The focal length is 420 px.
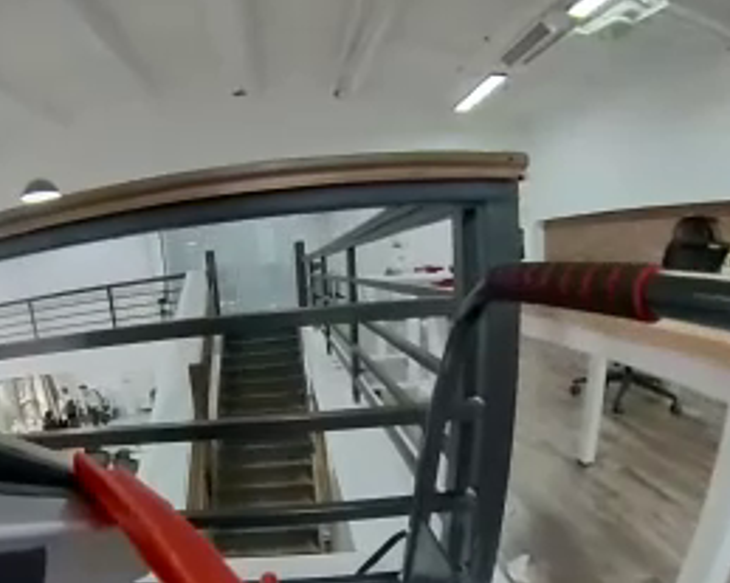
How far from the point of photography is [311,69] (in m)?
5.66

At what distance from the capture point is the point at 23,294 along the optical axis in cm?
566.4

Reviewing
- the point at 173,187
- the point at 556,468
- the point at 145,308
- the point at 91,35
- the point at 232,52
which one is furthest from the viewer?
the point at 145,308

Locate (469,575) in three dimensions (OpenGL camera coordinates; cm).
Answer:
(24.3, -56.0, -75.4)

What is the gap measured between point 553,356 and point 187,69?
17.818ft

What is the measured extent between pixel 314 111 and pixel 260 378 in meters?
3.92

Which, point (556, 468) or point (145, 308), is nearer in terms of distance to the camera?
point (556, 468)

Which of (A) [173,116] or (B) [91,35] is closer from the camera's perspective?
(B) [91,35]

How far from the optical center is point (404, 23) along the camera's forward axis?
4.55 m

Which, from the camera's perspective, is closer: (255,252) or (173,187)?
(173,187)

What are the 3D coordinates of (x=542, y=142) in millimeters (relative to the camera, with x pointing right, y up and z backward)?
(2564, 2177, -6255)

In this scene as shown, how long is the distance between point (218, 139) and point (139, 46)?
1764 mm

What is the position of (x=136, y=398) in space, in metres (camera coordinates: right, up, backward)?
(-3.464, -1.547, -5.683)

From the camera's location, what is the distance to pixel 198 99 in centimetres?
577.8

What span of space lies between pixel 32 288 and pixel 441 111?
6.99m

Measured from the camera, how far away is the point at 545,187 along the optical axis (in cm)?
630.7

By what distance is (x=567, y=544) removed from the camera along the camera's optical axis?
118.2 centimetres

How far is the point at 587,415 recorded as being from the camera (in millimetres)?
1733

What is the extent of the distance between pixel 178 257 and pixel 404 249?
3.61 metres

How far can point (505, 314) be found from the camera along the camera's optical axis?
0.73m

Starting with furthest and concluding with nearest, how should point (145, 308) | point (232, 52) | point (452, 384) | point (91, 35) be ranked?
point (145, 308)
point (232, 52)
point (91, 35)
point (452, 384)

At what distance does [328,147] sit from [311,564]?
597.5cm

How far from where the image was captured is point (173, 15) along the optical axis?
3966mm
